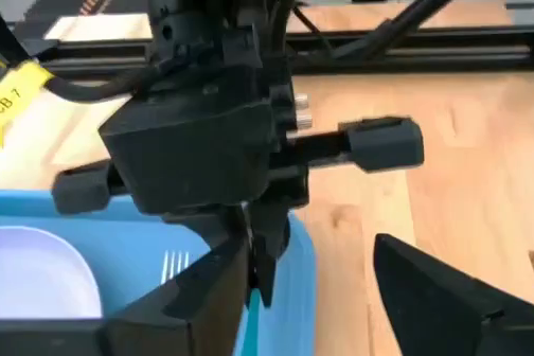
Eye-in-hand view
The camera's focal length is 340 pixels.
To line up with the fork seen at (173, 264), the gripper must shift left.
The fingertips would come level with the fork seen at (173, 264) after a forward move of 17.8 cm.
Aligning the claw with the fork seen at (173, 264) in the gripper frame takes 11.0 cm to the left and 11.3 cm down.
